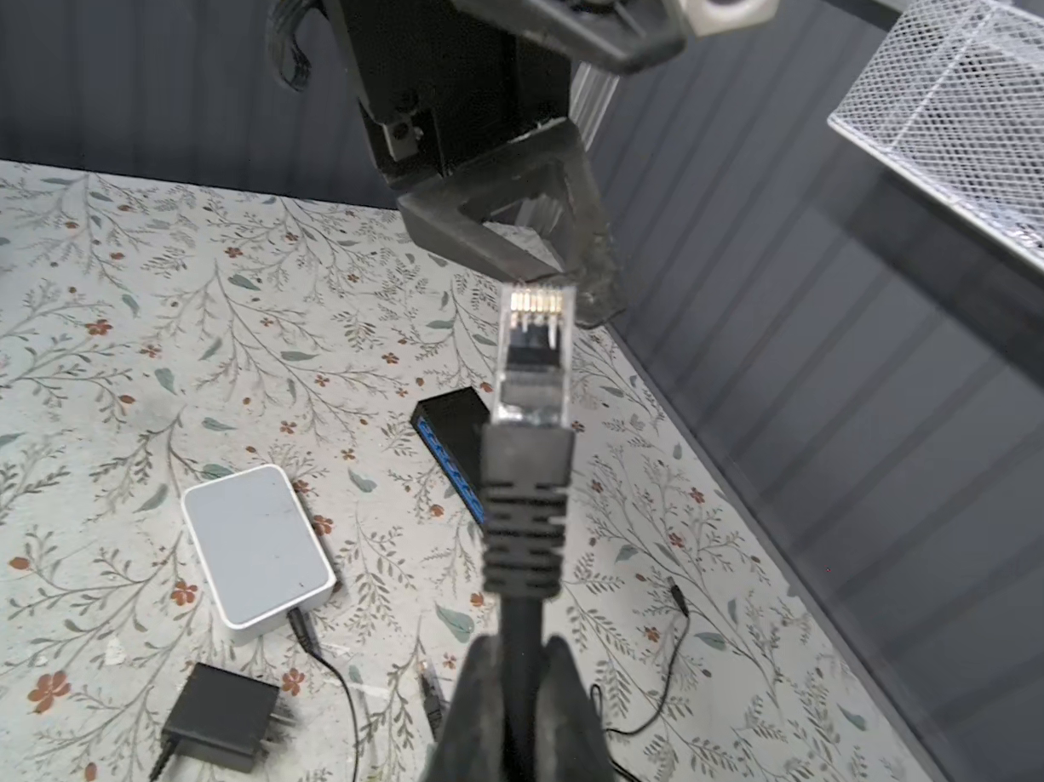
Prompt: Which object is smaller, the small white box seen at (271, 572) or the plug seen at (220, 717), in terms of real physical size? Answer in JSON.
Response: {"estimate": "plug"}

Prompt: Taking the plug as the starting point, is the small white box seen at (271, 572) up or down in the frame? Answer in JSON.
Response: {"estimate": "up"}

